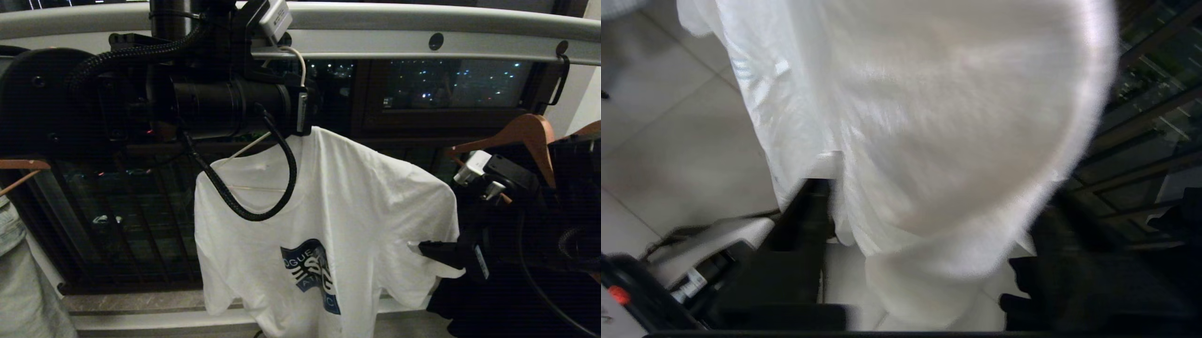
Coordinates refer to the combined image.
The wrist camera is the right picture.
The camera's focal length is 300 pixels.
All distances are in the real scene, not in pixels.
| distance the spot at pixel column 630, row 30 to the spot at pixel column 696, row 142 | 0.601 meters |
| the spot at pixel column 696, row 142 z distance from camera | 1.177 meters |
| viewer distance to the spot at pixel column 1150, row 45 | 0.536 meters |
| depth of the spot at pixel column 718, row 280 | 0.914 meters |
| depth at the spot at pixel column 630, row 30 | 1.271 meters |
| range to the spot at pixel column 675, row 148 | 1.153 meters |
